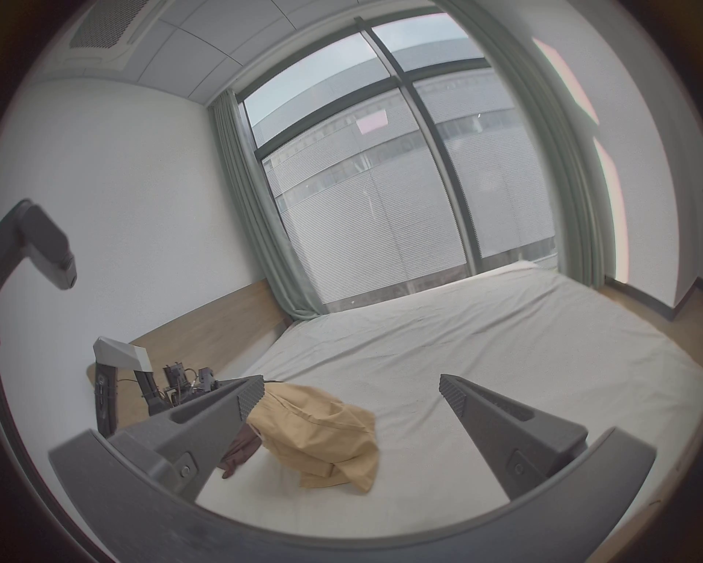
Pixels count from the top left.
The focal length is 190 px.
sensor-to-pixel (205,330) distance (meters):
1.0
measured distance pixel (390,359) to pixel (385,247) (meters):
1.0
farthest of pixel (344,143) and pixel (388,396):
pixel (344,143)
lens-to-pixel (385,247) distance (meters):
1.5
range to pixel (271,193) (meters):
1.6
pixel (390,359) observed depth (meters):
0.7
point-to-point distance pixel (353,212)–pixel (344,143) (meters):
0.6
